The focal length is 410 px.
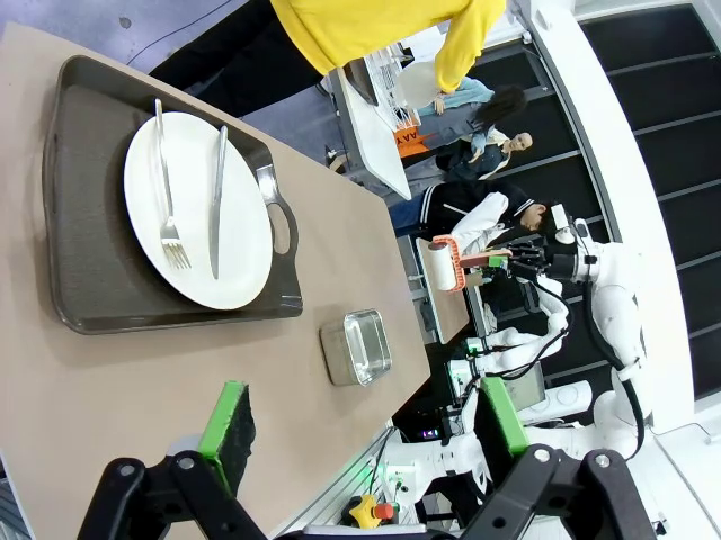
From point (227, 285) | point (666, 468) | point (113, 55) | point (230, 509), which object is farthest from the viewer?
point (666, 468)

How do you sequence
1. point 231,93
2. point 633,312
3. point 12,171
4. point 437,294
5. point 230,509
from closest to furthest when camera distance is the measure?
point 230,509, point 12,171, point 633,312, point 231,93, point 437,294

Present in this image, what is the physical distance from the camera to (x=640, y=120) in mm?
3325

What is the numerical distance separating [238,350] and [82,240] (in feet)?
0.775

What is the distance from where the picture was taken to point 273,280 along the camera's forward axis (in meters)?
0.593

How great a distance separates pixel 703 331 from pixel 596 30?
11.264ft

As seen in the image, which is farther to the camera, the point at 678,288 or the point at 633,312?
the point at 678,288

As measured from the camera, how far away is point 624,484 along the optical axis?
0.259 feet

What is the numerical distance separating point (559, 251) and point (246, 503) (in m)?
0.697

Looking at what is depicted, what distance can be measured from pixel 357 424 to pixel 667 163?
4.324 metres

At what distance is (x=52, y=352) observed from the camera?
0.859ft

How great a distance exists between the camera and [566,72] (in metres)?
3.559

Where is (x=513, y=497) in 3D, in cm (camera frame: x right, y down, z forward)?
(3.6, 5.2, 8.1)

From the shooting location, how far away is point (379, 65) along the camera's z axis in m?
1.772

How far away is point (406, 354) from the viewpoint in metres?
1.077

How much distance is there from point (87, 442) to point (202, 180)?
33.4cm

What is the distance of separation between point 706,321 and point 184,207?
4.779m

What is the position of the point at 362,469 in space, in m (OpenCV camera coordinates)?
(0.009, 0.504, 0.985)

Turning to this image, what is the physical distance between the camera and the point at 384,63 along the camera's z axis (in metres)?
1.881

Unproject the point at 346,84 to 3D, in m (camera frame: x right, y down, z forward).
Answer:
(-0.044, -0.680, 1.350)

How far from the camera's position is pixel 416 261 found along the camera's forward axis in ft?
7.283

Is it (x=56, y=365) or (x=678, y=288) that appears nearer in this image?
(x=56, y=365)
